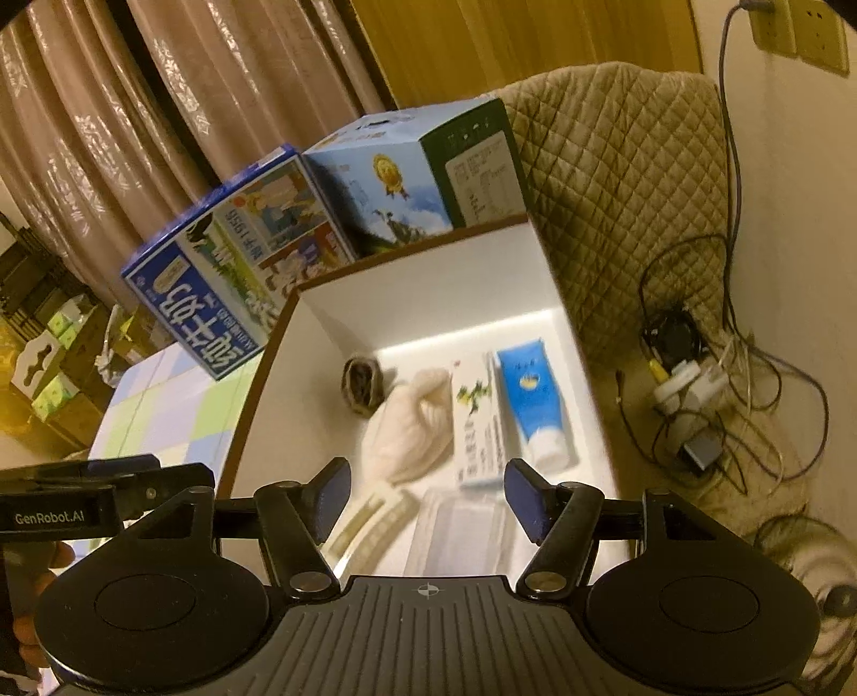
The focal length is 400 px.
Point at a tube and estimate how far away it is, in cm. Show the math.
Location: (531, 387)
Edges: (514, 415), (560, 401)
Size in the image = √((560 - 514)² + (415 - 401)²) = 48 px
Actual size ≈ 4.0 cm
Distance from the camera = focal length × actual size / size in the image = 400 × 4.0 / 48 = 33.3 cm
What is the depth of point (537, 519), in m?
0.096
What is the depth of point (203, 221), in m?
0.416
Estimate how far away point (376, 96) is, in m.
1.065
